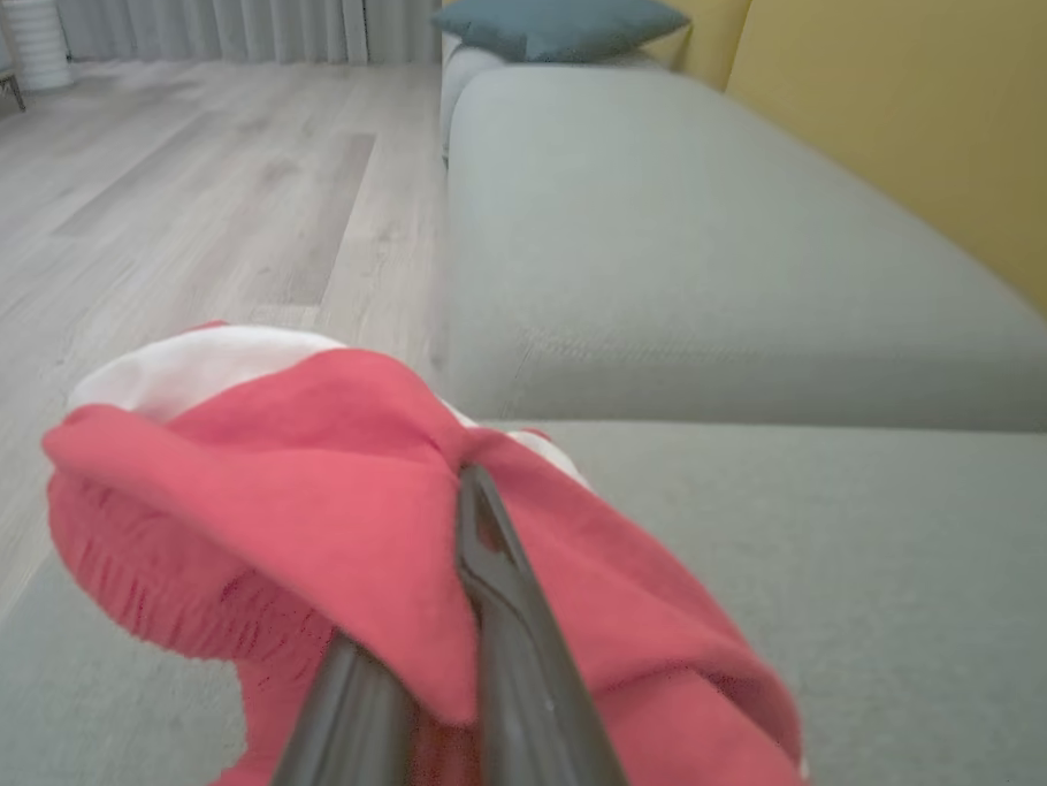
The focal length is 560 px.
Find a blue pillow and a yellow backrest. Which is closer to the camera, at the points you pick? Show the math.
Blue pillow: pixel (530, 27), depth ≈ 125.5 cm
Yellow backrest: pixel (991, 99), depth ≈ 61.3 cm
Compare the depths: 61.3 < 125.5
Closer: yellow backrest
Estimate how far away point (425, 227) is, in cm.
142.7
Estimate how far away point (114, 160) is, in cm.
177.3
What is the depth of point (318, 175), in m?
1.692
